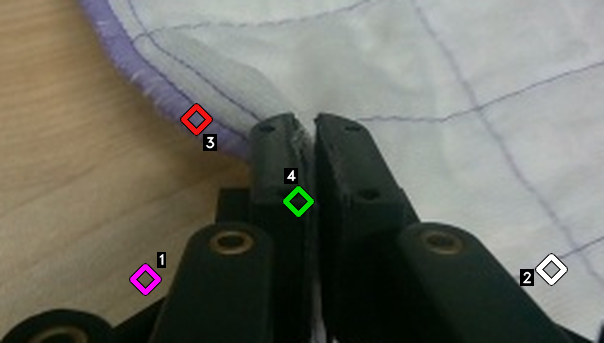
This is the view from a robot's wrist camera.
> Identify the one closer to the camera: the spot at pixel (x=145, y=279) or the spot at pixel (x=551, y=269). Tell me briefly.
Pretty sure it's the spot at pixel (x=145, y=279).
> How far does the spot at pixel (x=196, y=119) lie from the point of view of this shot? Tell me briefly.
I'd estimate 0.11 meters.
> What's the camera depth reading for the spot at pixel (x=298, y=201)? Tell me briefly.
0.08 meters from the camera.
